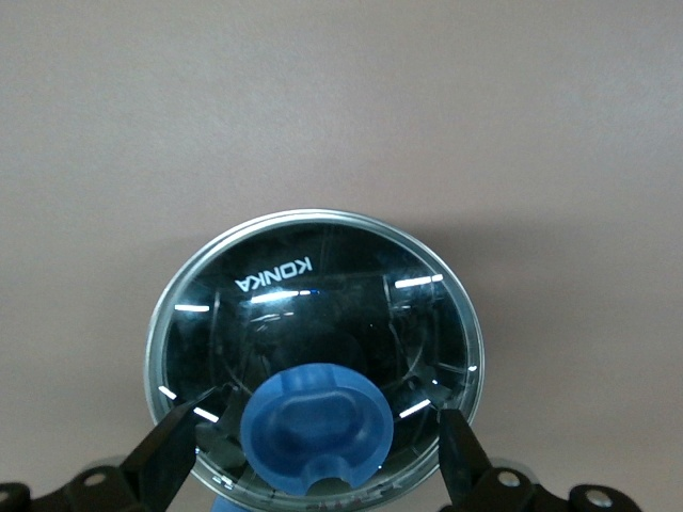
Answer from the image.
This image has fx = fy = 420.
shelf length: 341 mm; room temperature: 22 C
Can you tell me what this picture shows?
Two dark gripper fingers are on either side of a round glass lid with a metal rim and a blue handle, seen against a plain beige surface.
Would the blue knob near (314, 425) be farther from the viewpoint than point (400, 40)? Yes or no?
No.
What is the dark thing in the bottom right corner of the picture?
A gripper finger
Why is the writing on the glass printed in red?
It isn't red; the writing is white.
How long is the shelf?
341 mm
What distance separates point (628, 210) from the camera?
It's about 300 millimetres away.
